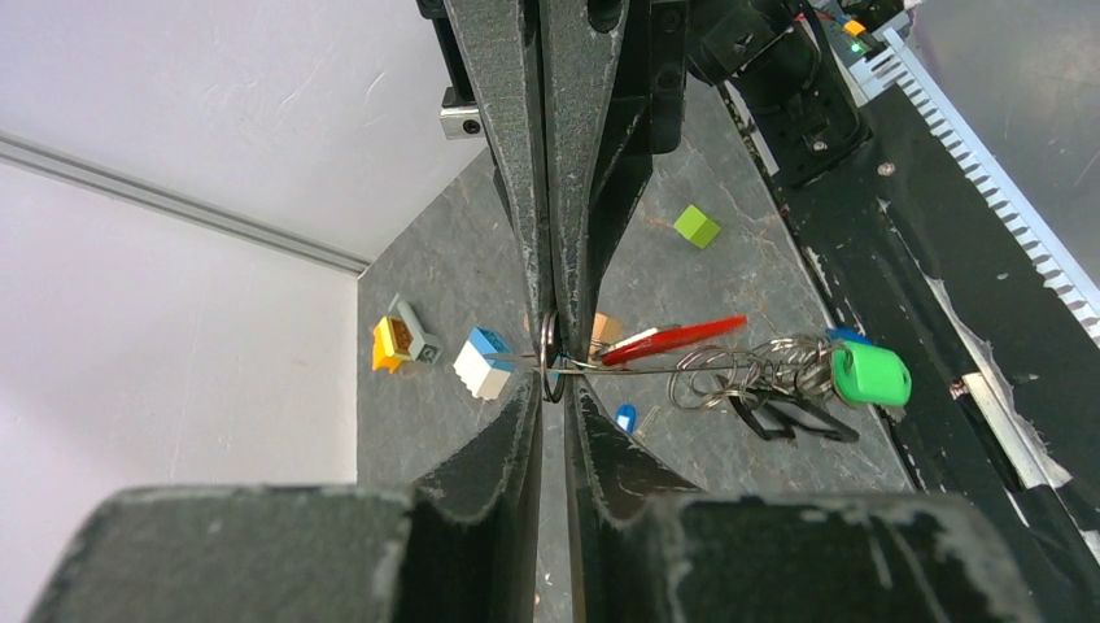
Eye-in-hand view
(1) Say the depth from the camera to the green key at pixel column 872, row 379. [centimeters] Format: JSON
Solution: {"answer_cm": 19.5}
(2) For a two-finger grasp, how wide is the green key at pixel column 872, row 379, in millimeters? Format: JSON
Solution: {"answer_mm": 20}
